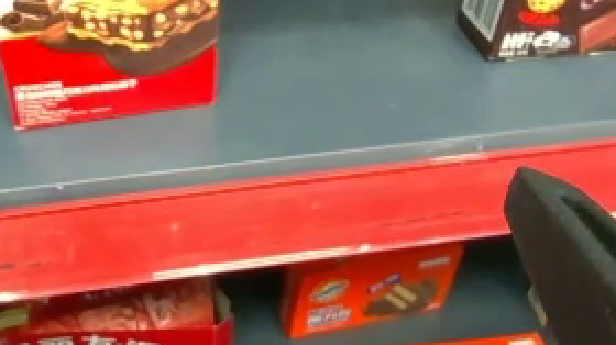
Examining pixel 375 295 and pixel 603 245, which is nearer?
pixel 603 245

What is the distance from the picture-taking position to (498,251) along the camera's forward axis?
2.691 ft

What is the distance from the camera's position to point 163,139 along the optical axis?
0.318 meters

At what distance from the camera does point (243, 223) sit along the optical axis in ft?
1.032

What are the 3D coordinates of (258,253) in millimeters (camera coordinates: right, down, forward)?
(-23, 37, 322)

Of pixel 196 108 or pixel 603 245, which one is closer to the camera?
pixel 603 245

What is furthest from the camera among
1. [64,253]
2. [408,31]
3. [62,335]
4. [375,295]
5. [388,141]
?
[375,295]

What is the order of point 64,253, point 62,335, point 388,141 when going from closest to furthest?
point 64,253 → point 388,141 → point 62,335

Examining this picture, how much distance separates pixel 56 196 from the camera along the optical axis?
0.288 meters

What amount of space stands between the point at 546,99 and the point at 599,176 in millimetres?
43

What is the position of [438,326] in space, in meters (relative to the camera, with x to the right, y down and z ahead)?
(0.126, 0.154, 0.741)

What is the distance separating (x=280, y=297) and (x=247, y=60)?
14.83 inches

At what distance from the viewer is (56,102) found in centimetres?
30.7

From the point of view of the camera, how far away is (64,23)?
285 mm

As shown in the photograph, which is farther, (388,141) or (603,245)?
(388,141)

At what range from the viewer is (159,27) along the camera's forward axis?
30.4 centimetres

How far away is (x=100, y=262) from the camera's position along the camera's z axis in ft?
0.963

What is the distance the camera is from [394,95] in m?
0.362

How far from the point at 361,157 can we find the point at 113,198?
0.369 ft

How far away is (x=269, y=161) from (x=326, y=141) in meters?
0.030

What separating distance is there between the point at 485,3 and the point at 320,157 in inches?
5.14

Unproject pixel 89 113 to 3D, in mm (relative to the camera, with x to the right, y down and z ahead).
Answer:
(-100, -27, 317)

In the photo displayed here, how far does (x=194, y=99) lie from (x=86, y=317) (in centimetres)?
30.7
